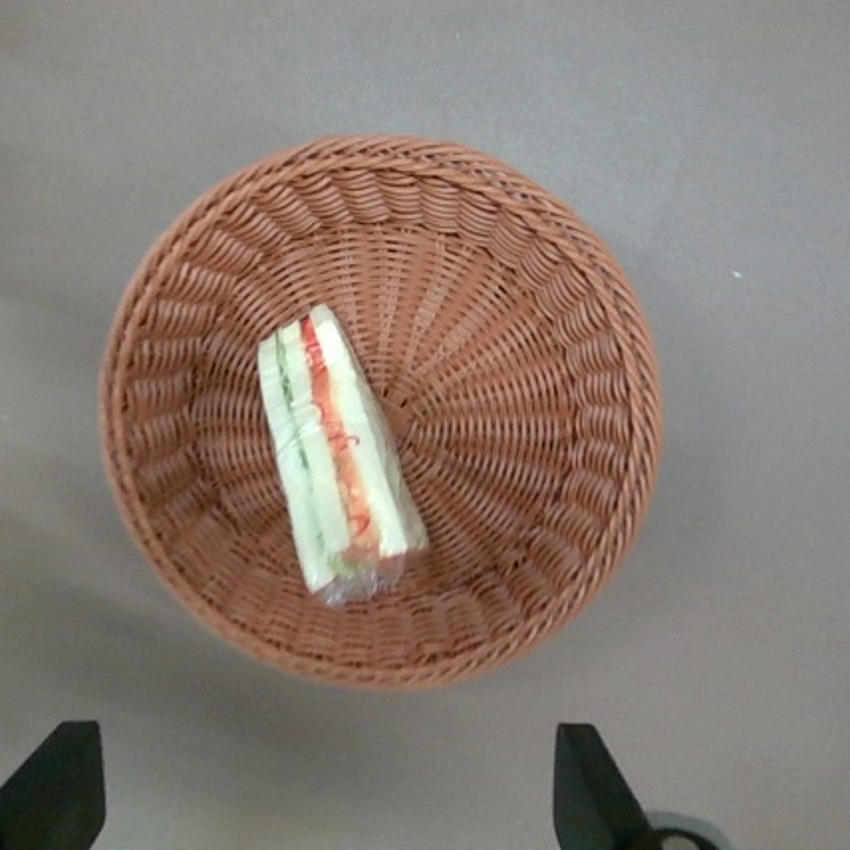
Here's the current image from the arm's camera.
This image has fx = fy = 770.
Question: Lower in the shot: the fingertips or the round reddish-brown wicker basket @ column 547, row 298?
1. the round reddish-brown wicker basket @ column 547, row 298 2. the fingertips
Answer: 2

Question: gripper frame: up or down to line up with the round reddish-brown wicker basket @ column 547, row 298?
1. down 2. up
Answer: 2

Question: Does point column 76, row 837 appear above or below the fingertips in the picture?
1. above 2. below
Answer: 2

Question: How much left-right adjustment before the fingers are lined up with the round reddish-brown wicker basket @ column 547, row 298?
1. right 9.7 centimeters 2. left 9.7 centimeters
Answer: 1

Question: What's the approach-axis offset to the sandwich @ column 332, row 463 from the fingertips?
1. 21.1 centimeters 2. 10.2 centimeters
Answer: 1

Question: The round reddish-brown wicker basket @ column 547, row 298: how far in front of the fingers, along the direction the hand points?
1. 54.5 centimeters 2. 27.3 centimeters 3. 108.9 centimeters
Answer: 2

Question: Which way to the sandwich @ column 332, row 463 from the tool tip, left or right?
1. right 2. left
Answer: 2

